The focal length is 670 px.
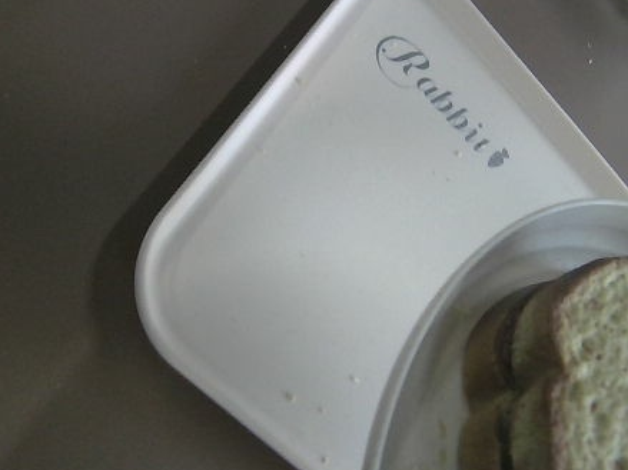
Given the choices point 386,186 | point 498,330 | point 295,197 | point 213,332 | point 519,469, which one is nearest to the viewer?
point 519,469

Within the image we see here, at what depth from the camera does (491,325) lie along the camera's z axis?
0.18m

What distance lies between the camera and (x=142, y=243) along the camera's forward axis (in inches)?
8.24

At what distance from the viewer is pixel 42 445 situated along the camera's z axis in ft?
0.64

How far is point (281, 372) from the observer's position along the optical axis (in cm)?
23.9

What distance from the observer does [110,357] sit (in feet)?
0.69

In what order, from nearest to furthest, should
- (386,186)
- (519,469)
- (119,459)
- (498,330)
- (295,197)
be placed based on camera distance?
1. (519,469)
2. (498,330)
3. (119,459)
4. (295,197)
5. (386,186)

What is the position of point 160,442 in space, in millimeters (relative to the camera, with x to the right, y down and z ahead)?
(-48, 66, 214)

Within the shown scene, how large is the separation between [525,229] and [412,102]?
4.54 inches

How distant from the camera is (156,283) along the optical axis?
0.21m

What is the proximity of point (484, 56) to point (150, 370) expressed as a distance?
0.22 meters

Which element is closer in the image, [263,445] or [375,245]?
[263,445]

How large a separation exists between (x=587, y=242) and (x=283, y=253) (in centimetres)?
10.5

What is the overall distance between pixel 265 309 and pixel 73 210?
2.91 inches

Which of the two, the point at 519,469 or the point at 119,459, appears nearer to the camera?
the point at 519,469

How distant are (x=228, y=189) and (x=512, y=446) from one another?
0.443 feet

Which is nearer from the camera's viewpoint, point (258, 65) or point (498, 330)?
point (498, 330)

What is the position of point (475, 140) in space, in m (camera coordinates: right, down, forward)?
(0.078, -0.045, 0.319)

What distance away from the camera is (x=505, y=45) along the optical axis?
328mm

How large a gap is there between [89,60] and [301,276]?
0.352ft

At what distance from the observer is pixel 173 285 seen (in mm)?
221

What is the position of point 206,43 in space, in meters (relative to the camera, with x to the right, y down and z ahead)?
(-0.041, -0.073, 0.250)

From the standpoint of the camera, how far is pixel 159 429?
0.21 meters
